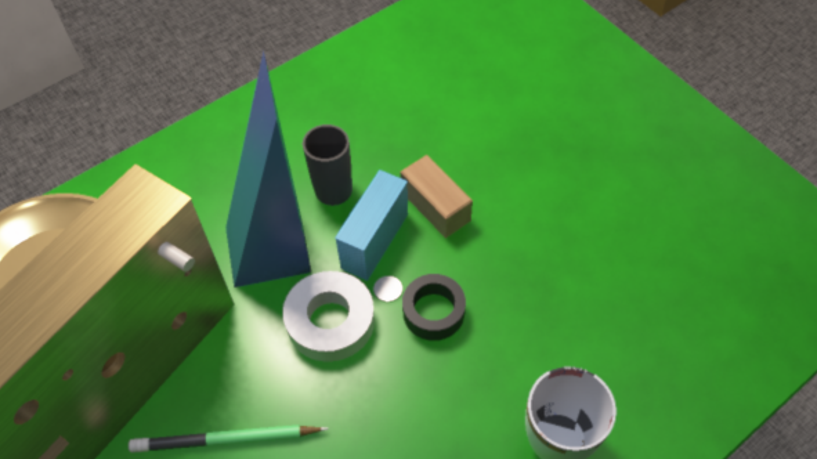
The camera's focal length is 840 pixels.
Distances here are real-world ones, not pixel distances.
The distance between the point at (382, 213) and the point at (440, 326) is 9.8 centimeters.
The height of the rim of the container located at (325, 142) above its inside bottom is 5.7 centimeters.
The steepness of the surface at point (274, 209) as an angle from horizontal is 90°.
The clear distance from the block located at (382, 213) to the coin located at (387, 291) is 0.7 centimeters.
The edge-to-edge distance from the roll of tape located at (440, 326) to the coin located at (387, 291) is 0.6 centimeters.
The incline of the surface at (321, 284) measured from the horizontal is 1°.
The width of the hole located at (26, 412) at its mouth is 1.7 centimeters.
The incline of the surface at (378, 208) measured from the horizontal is 0°.
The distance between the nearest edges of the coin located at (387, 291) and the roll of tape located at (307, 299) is 0.7 centimeters.
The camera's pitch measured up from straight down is 33°.
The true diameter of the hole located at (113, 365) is 1.9 centimeters.
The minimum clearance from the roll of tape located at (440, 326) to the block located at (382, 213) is 3.5 centimeters.
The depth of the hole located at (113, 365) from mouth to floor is 0.7 centimeters.
